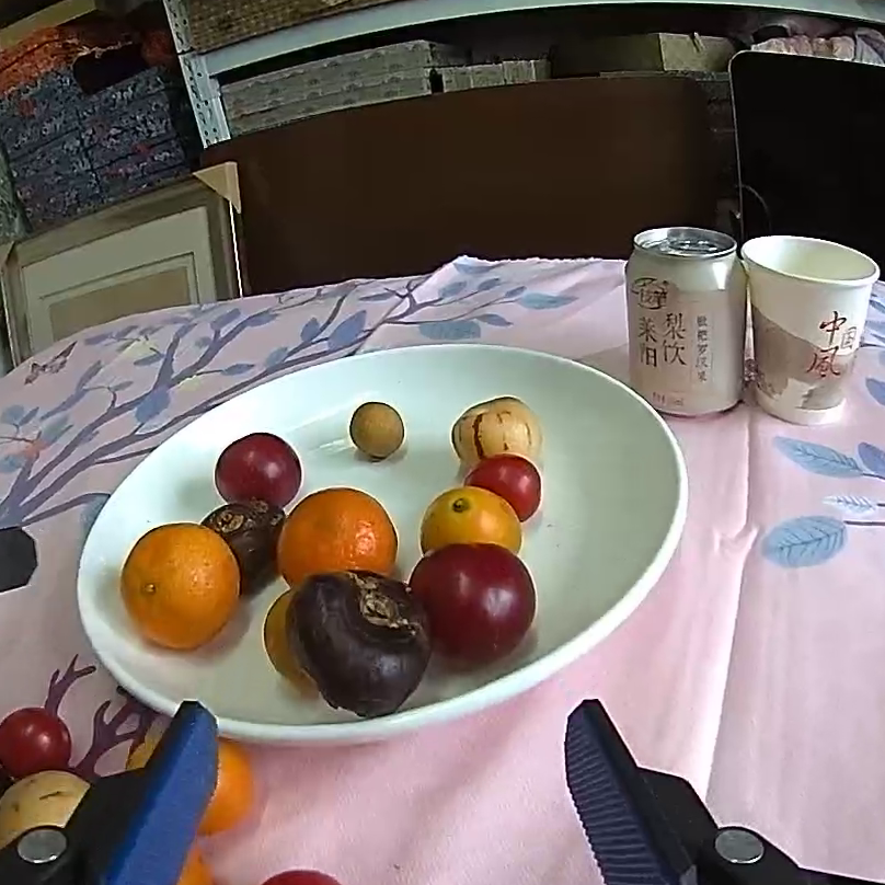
**Question:** When passing the dark purple fruit near (358, 642) over to the drink can near (685, 319), does the object travel rightward in the photo?
**Answer:** Yes.

**Question:** Does nudging the dark purple fruit near (358, 642) on its right side, as the camera sees it, move it closer or farther, relative to the drink can near (685, 319)?
**Answer:** Farther.

**Question:** Compared with the paper cup near (811, 328), does the dark purple fruit near (358, 642) need the focus ring turned more toward infinity?
**Answer:** No.

